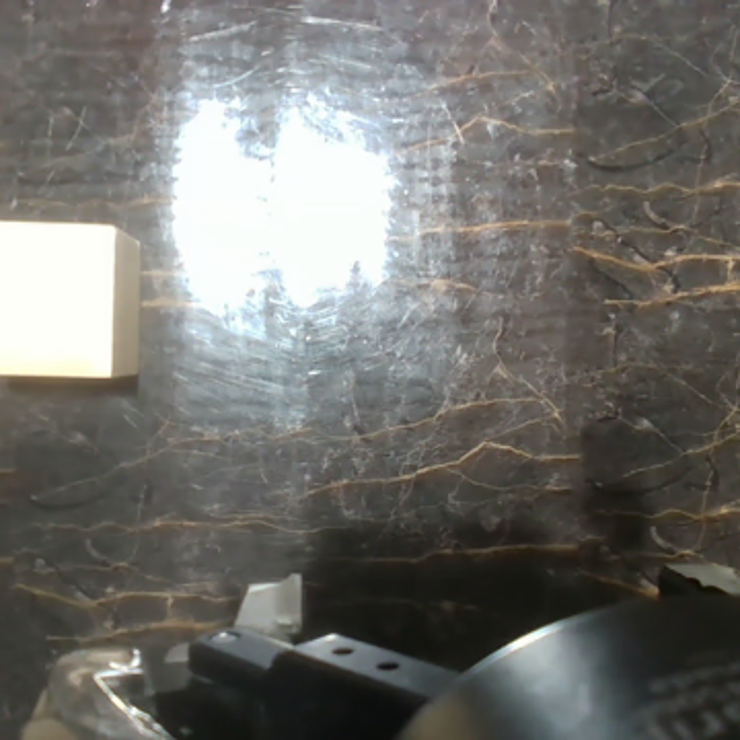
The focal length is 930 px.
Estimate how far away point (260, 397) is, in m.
0.426
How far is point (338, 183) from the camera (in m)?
0.423
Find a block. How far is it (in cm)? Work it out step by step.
Pixel: (50, 270)
Opposite edges: (52, 223), (52, 377)
Span in pixels = 377 - 223 = 154 px
True span ~ 6.0 cm
Depth = focal length * true span / span in pixels = 930 * 6.0 / 154 = 36.2 cm
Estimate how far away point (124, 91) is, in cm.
42.3
